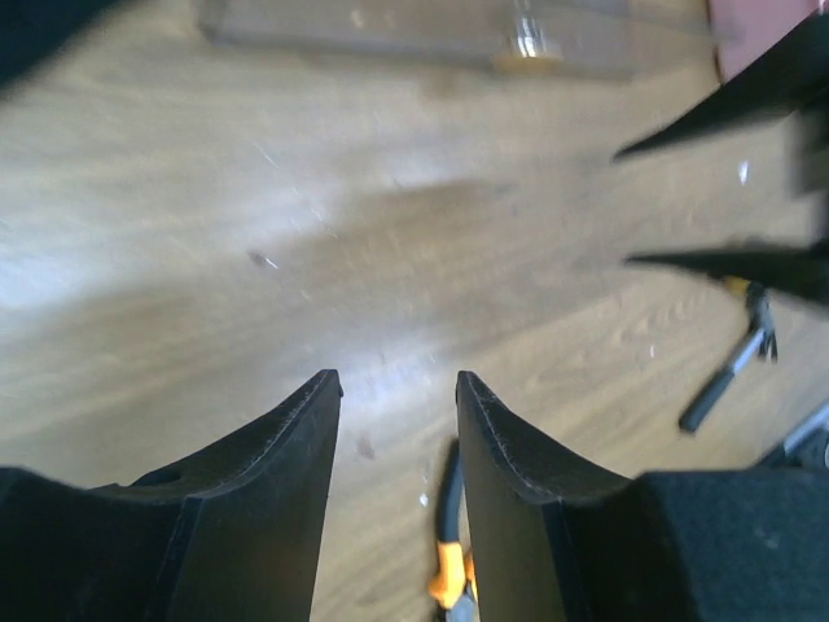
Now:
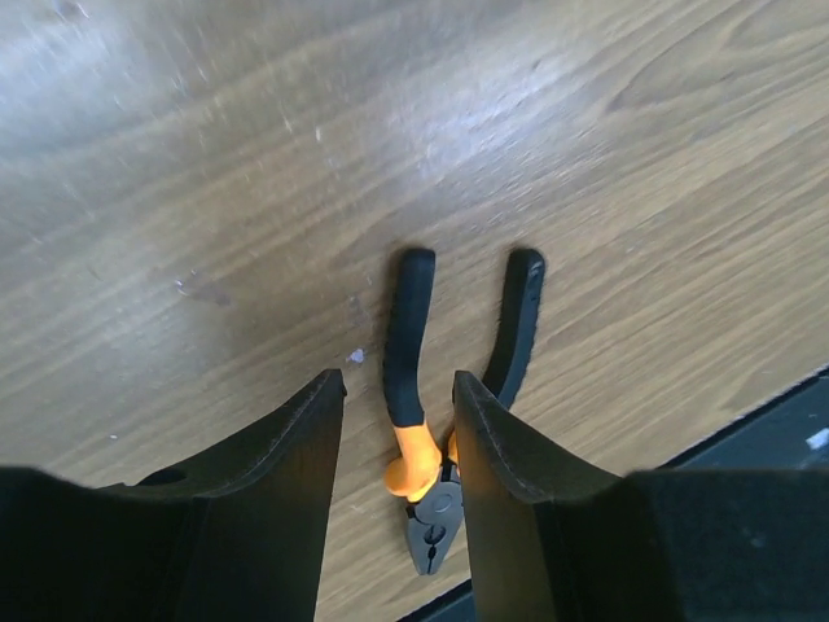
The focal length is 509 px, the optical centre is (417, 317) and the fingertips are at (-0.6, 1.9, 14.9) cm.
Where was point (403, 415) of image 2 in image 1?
[448, 534]
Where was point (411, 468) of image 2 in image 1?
[448, 576]
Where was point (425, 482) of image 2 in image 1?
[456, 591]
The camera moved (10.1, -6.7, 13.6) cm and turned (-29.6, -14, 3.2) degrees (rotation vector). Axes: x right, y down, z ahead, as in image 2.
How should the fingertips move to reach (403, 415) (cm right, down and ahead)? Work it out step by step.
In image 1: (448, 534)
Lens distortion: small
With the camera's turn undone = (448, 534) rotated by (29.6, 14, -3.2) degrees = (577, 256)
Shift in x = 577 - 403 = 174 px
Pixels from centre = 577 - 417 = 160 px
Depth = (focal length * move right - pixels from centre * move ahead) / shift = (509 * 10.1 - 160 * 13.6) / 174 = (5140.9 - 2176) / 174 = 2964.9 / 174 = 17.0 cm
Right of the camera = (x - centre x) * depth / focal length = (403 - 417) * 17.0 / 509 = -0.5 cm
Down from the camera = (y - centre y) * depth / focal length = (415 - 317) * 17.0 / 509 = 3.3 cm
From the fingertips = (right, down, depth) - fingertips = (-0.5, 3.3, 17.0) - (-0.6, 1.9, 14.9) = (0.1, 1.4, 2.1) cm
Is that point where the fingertips would close? no
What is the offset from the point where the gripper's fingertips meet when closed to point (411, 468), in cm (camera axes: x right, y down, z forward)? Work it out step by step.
In image 1: (448, 576)
Lens distortion: small
With the camera's turn undone = (448, 576) rotated by (29.6, 14, -3.2) degrees = (576, 292)
Shift in y = 292 - 468 = -176 px
Pixels from centre = 292 - 317 = -25 px
Depth = (focal length * move down - pixels from centre * move ahead) / shift = (509 * (-6.7) - (-25) * 13.6) / (-176) = (-3410.3 - (-340)) / (-176) = -3070.3 / (-176) = 17.4 cm
Right of the camera = (x - centre x) * depth / focal length = (411 - 417) * 17.4 / 509 = -0.2 cm
Down from the camera = (y - centre y) * depth / focal length = (468 - 317) * 17.4 / 509 = 5.2 cm
From the fingertips = (right, down, depth) - fingertips = (-0.2, 5.2, 17.4) - (-0.6, 1.9, 14.9) = (0.4, 3.3, 2.5) cm
Is that point where the fingertips would close? no
